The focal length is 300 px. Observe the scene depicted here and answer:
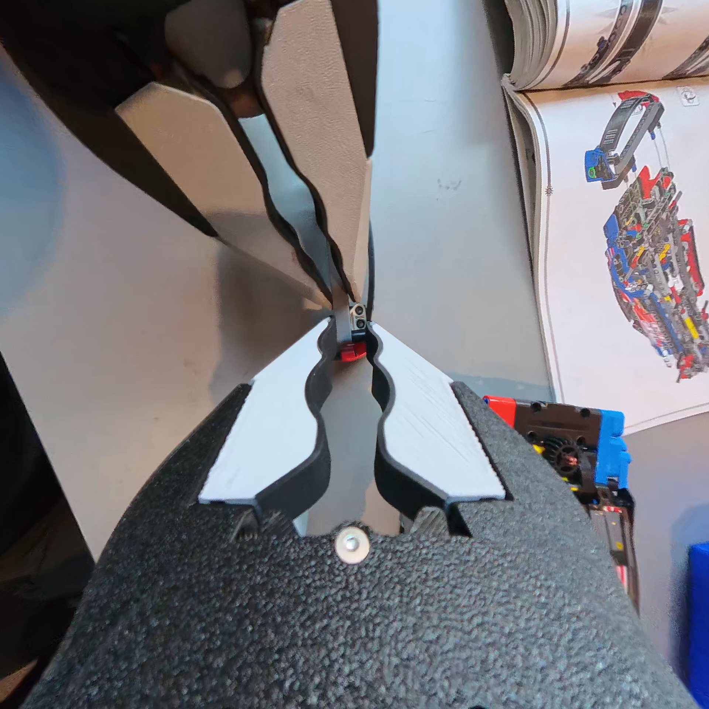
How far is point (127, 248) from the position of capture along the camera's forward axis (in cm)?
16.6

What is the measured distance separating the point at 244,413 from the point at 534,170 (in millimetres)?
246

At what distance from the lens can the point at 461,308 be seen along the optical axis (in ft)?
0.674

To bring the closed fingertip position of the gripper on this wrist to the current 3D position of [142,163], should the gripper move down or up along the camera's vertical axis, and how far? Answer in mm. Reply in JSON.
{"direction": "up", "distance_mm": 44}

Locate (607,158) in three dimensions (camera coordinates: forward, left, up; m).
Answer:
(0.202, -0.172, 0.133)

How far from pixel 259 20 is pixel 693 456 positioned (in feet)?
1.284

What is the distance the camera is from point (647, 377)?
0.766 ft

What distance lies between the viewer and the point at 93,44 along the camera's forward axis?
0.073m

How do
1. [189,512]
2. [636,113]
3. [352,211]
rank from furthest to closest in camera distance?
[636,113]
[352,211]
[189,512]

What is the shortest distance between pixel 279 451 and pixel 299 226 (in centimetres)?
15.2

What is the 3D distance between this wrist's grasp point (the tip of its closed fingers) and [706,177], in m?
0.300

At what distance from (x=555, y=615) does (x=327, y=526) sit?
0.555 feet

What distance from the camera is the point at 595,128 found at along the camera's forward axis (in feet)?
0.649

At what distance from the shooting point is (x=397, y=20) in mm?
192

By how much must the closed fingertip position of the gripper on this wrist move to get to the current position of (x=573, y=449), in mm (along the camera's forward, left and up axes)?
(6, -117, -65)

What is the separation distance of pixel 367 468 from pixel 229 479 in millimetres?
141

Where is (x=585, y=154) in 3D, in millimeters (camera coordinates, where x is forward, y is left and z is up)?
(198, -154, 133)

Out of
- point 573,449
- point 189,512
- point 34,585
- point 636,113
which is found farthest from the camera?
point 34,585

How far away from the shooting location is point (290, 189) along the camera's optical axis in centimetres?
18.2

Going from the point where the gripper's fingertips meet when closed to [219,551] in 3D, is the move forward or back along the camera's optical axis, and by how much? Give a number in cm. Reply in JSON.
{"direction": "back", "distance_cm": 10.2}

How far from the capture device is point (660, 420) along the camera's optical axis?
0.238 metres

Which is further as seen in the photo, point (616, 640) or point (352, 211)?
point (352, 211)

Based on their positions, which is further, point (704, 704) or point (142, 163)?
point (704, 704)

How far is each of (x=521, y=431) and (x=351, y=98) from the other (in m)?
0.167

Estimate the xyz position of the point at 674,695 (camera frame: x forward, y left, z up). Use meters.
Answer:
(0.040, -0.043, -0.046)

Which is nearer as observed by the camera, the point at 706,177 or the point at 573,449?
the point at 573,449

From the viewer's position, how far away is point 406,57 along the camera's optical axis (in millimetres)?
194
